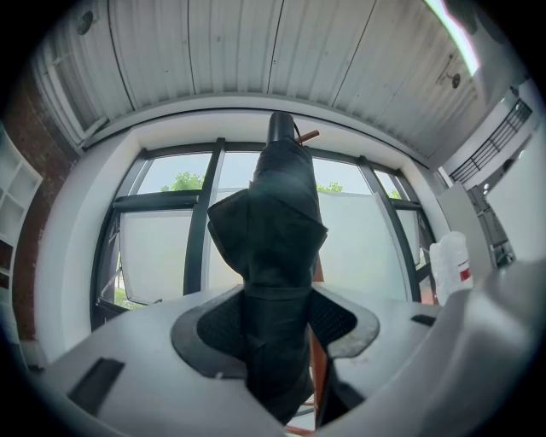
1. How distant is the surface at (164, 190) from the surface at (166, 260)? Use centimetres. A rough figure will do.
Straight line: 60 centimetres.
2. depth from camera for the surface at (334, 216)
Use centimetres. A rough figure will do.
The surface at (334, 216) sits about 95 centimetres away.
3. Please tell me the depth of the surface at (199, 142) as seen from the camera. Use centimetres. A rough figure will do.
It's about 103 centimetres away.
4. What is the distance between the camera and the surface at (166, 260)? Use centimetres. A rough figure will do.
Its depth is about 70 centimetres.
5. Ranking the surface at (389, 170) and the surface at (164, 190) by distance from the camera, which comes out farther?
My answer is the surface at (389, 170).
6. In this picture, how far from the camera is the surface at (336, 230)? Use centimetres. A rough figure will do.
Approximately 91 centimetres.
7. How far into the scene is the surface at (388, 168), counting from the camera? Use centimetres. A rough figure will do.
Roughly 146 centimetres from the viewpoint.
